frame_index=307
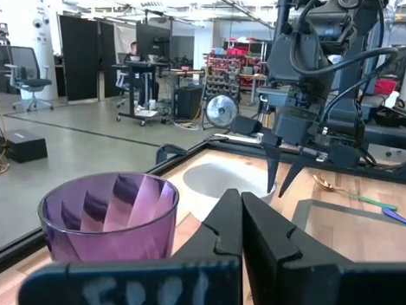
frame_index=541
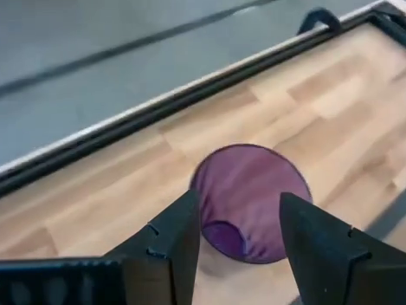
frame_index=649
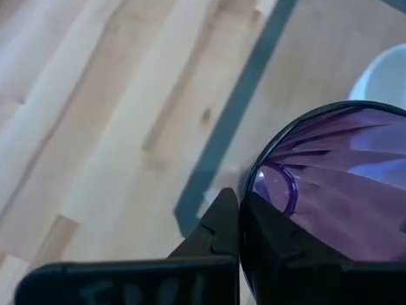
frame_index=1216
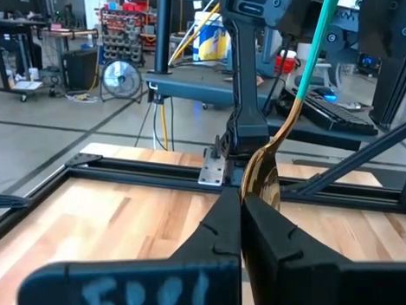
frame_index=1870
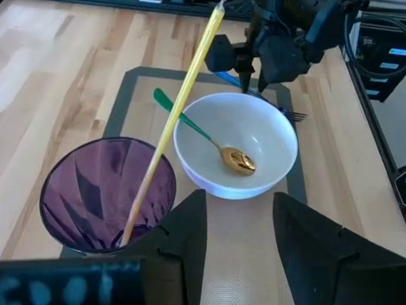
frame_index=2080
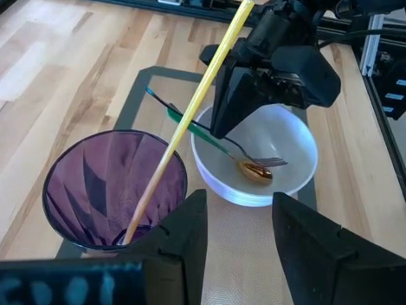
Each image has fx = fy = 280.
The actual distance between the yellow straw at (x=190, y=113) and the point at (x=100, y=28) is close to 21 inches.
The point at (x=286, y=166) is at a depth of 15 inches.
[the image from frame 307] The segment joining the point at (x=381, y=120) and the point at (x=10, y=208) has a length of 104 inches.
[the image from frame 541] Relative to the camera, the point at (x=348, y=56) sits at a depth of 25 inches.
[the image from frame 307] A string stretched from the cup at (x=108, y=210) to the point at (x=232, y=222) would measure 8 inches.
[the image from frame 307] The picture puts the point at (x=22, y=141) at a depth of 130 inches.
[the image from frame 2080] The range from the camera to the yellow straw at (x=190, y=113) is 7 inches.
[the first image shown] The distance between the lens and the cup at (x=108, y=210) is 10 inches.
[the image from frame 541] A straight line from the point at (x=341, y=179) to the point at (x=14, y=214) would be 20 inches long.
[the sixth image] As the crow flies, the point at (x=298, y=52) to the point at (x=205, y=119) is 6 inches.
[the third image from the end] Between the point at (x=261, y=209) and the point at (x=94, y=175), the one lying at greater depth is the point at (x=94, y=175).
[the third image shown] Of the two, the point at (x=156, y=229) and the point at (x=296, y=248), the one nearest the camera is the point at (x=296, y=248).
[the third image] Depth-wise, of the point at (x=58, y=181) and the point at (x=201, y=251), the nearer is the point at (x=201, y=251).
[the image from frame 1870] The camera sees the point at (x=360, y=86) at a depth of 23 inches.
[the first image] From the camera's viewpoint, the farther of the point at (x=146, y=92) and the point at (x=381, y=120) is the point at (x=146, y=92).
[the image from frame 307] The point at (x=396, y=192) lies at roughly 26 inches from the camera.
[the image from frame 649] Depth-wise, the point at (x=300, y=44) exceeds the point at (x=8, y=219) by 2 inches.
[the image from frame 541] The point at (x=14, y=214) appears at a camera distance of 16 inches.
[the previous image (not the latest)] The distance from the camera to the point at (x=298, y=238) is 3 inches.
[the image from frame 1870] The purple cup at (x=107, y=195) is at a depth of 11 inches.
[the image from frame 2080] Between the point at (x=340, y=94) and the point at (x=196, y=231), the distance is 23 inches.
